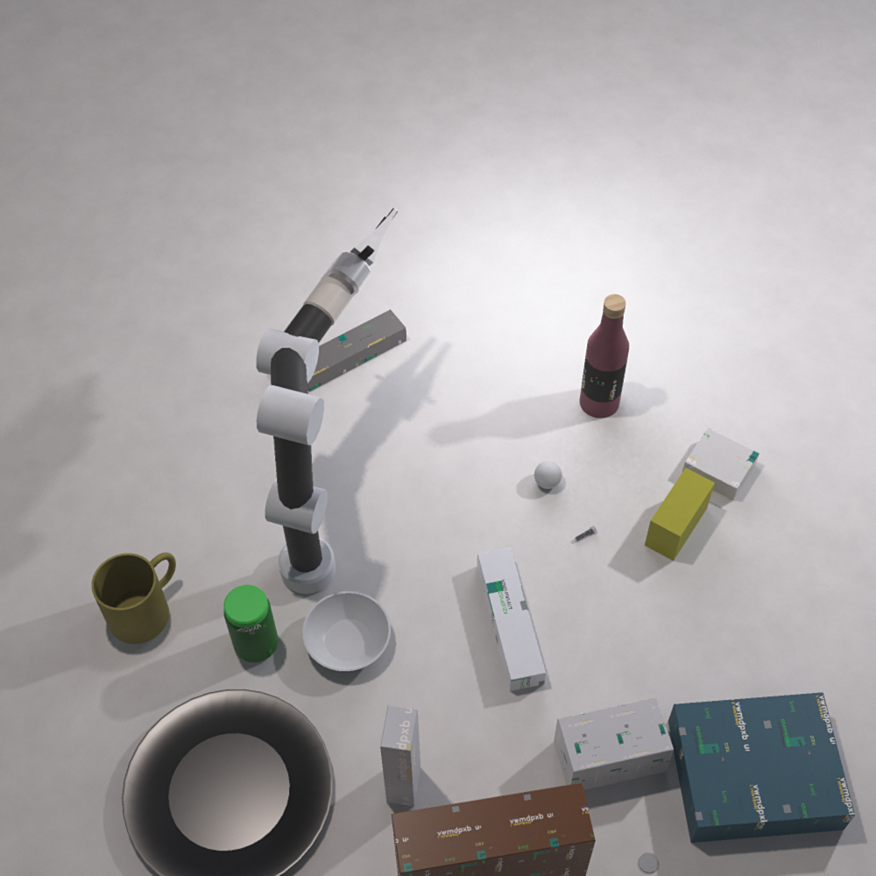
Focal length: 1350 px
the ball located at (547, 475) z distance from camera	1.90 m
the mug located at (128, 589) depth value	1.84 m
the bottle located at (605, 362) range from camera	1.89 m
